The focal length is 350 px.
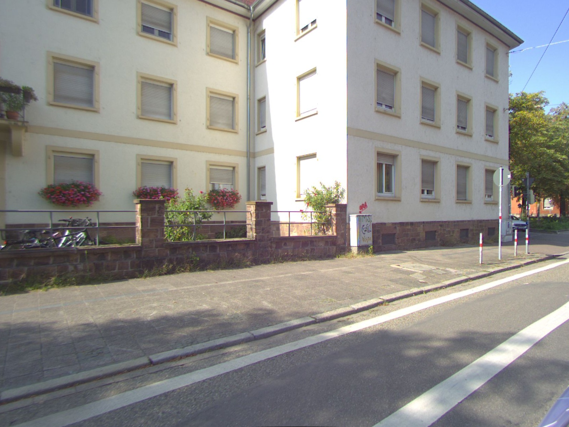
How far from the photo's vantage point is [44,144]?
1181 centimetres

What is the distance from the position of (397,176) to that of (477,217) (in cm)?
586

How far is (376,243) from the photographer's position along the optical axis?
12.1 meters

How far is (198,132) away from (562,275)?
13.0 m

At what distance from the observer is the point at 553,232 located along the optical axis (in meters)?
25.0

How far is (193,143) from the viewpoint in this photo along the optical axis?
14.7 metres

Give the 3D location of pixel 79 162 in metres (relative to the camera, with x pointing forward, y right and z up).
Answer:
(12.49, -7.10, 1.70)

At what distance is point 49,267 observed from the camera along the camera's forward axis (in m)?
6.78

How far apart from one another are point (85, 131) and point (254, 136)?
6.72 m

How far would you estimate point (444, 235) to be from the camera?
575 inches

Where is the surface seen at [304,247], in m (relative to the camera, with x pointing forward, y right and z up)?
(10.30, 0.61, -0.96)

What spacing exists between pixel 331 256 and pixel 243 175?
6724 mm

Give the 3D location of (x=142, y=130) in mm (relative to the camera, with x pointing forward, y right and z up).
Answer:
(13504, -5350, 3012)

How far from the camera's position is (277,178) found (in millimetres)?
14752

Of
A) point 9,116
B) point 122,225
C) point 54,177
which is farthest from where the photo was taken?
point 54,177

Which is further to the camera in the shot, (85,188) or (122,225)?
(85,188)

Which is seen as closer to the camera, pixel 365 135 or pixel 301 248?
pixel 301 248

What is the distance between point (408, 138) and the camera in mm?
13198

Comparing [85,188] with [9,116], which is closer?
[9,116]

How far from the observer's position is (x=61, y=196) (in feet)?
38.7

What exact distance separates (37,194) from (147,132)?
4101mm

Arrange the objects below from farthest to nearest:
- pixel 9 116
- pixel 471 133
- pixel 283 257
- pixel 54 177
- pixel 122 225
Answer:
pixel 471 133, pixel 54 177, pixel 9 116, pixel 283 257, pixel 122 225

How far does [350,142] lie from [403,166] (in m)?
2.93
